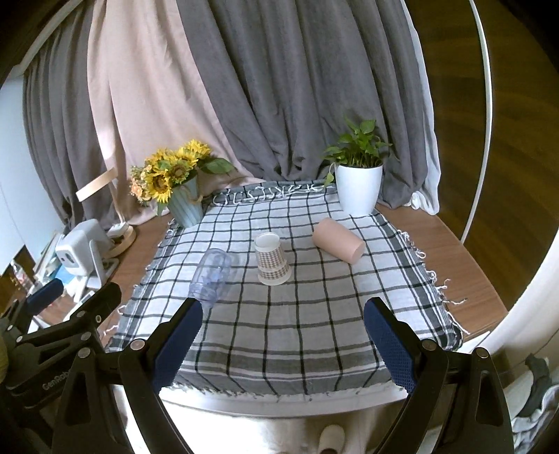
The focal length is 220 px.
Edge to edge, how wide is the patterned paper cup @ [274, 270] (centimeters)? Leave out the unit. 5.3
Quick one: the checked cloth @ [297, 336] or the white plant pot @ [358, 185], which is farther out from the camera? white plant pot
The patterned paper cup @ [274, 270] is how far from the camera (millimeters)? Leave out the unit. 420
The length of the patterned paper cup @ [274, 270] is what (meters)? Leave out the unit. 0.108
